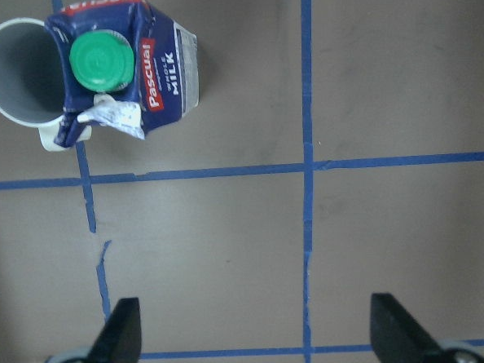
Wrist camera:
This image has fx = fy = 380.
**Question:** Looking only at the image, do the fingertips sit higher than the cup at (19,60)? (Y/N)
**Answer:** N

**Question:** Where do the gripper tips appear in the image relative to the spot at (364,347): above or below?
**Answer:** above

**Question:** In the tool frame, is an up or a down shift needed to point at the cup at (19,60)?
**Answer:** up

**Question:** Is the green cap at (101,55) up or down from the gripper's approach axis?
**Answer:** up

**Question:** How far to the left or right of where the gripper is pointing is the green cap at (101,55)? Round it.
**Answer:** 8 centimetres to the left

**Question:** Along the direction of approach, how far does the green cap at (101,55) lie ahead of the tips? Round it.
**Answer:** 5 centimetres

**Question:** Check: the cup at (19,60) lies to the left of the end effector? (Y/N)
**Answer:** Y

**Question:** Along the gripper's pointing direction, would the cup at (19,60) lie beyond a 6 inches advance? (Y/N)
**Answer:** Y

